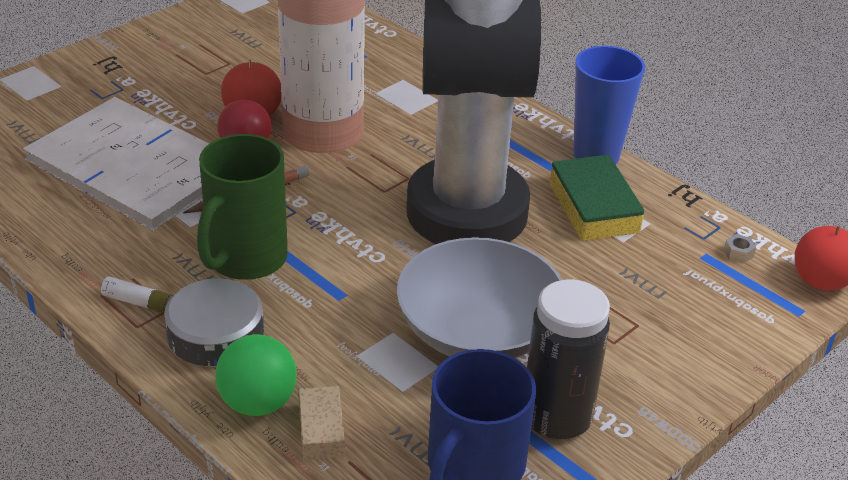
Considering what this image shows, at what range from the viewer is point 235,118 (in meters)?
1.301

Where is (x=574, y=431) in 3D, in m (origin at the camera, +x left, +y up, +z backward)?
(-0.123, -0.157, -1.032)

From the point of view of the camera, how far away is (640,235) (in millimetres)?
1256

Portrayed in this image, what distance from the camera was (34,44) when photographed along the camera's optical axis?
9.014ft

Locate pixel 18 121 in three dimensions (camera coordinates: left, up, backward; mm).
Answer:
(441, 129, -1370)

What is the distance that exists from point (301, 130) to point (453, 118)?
230 mm

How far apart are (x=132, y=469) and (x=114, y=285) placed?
768mm

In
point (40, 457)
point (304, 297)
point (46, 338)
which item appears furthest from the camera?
point (46, 338)

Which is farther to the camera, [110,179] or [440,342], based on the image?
[110,179]

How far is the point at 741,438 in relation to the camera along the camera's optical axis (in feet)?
6.333

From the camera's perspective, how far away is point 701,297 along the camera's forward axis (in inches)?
46.74

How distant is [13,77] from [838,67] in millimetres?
1958

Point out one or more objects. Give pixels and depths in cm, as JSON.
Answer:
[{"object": "book", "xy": [125, 161], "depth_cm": 129.6}, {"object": "jar", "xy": [567, 356], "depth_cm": 97.5}]

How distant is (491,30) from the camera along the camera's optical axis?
1.101 metres

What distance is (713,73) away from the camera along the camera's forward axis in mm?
2761

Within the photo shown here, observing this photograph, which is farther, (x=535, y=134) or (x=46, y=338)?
(x=46, y=338)

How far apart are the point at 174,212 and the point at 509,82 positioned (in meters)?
0.368

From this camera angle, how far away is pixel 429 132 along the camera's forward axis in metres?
1.383
